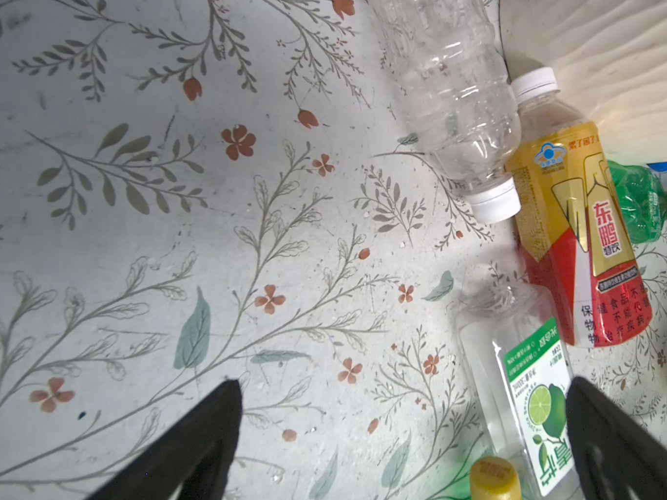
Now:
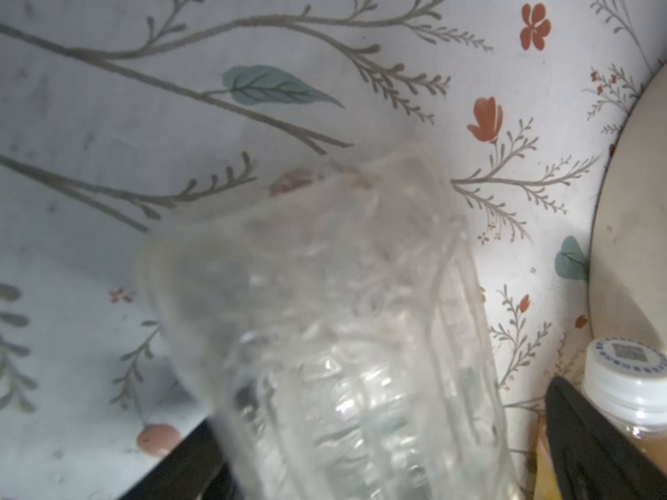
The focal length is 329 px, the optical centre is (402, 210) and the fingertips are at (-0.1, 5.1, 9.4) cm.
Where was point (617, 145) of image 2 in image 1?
out of view
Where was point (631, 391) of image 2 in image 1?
[532, 79]
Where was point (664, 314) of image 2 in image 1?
[541, 49]
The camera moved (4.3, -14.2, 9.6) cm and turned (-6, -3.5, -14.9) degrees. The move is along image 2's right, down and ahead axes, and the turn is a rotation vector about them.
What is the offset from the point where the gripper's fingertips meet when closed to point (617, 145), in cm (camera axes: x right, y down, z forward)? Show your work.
Same point in image 1: out of view, so can't triangulate
Depth: about 15.5 cm
Right of the camera: about 10.2 cm
Down from the camera: about -2.9 cm
Offset = (right, down, depth) - fingertips = (10.2, -2.9, 15.5) - (-0.1, 5.1, 9.4) = (10.3, -8.0, 6.1) cm
Would the fingertips close on that exact spot? no
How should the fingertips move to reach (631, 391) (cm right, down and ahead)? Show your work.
Same point in image 1: (532, 79)
Lens distortion: small, but non-square pixels can throw off triangulation
Depth: about 11.8 cm
Right of the camera: about 8.3 cm
Down from the camera: about 6.1 cm
Offset = (right, down, depth) - fingertips = (8.3, 6.1, 11.8) - (-0.1, 5.1, 9.4) = (8.4, 1.0, 2.4) cm
Would the fingertips close on that exact spot? no
